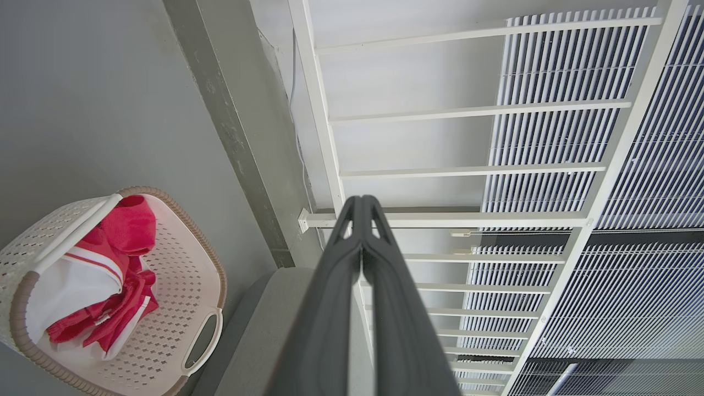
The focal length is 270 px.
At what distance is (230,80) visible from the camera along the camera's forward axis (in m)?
0.635

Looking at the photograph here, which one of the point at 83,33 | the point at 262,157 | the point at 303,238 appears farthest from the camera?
the point at 303,238

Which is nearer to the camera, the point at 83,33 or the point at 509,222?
the point at 83,33

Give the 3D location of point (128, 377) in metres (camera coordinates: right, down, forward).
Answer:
(-0.332, 0.283, 0.374)

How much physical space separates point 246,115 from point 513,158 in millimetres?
793

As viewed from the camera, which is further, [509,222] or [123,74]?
[509,222]

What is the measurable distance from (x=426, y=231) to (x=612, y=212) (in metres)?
0.685

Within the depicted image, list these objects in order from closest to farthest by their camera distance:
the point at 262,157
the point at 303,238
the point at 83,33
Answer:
1. the point at 83,33
2. the point at 262,157
3. the point at 303,238

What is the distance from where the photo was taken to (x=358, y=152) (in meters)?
1.107

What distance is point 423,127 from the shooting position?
100.8cm

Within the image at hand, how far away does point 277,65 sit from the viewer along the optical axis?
0.890 m

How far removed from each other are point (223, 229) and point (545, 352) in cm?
172.4

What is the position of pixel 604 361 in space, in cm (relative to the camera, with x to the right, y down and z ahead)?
(138.6, 95.1, 136.8)

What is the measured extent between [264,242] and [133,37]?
0.641m

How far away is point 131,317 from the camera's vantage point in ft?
1.359

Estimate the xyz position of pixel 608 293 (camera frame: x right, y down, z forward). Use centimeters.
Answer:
(112.5, 46.5, 111.5)

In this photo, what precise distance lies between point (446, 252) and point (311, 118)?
825mm

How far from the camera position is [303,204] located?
1.083 m

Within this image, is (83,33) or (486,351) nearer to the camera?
(83,33)

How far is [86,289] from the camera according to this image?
1.015ft

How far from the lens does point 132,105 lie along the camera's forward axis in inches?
18.45

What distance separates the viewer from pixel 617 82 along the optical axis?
66.8 cm

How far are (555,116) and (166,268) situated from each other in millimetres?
1017
